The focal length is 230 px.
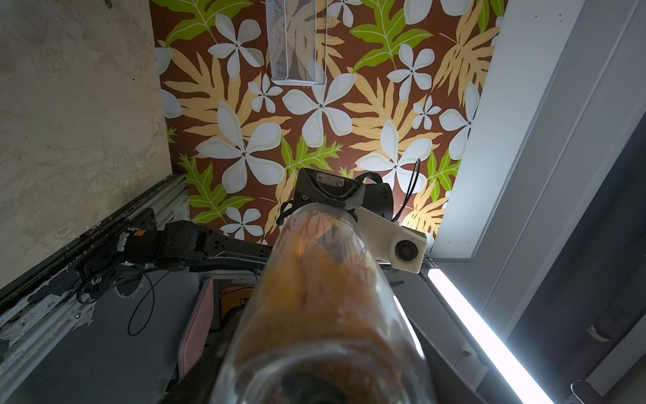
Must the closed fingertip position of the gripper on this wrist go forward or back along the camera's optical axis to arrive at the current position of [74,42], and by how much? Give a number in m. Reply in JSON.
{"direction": "forward", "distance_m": 0.234}

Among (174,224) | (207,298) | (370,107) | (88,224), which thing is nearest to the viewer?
(88,224)

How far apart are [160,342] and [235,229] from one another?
349 mm

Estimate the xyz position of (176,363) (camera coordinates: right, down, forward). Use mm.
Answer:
(-453, 479, 703)

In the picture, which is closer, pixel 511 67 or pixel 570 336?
pixel 511 67

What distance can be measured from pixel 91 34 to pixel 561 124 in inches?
83.72

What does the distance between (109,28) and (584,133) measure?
2.114m

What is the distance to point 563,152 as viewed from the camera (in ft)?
4.618

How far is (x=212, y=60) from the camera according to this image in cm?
61.3

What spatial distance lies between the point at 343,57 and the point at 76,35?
0.548 metres

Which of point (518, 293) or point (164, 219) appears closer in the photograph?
point (164, 219)

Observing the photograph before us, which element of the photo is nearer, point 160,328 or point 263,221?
point 160,328

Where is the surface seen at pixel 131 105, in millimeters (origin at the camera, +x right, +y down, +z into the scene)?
(-386, -180, 457)

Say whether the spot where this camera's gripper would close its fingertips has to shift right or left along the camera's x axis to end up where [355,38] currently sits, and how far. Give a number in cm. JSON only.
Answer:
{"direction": "right", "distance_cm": 9.5}

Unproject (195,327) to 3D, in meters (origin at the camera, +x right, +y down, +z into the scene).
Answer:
(-0.425, 0.404, 0.761)

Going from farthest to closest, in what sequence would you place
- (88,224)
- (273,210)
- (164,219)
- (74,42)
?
(273,210)
(164,219)
(88,224)
(74,42)

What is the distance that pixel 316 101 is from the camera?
678 mm

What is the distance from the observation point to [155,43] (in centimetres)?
58.5

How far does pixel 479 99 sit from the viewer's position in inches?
29.33

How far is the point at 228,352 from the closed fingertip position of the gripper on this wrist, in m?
0.037

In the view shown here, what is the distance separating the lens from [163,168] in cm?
59.3

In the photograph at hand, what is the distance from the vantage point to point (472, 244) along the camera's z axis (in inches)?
41.02

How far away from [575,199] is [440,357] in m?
1.955

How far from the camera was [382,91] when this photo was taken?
27.11 inches

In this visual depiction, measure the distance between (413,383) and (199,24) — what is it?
0.779 metres

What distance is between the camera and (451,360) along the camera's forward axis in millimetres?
2069

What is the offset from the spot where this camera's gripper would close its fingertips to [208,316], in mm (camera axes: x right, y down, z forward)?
(-456, 394, 818)
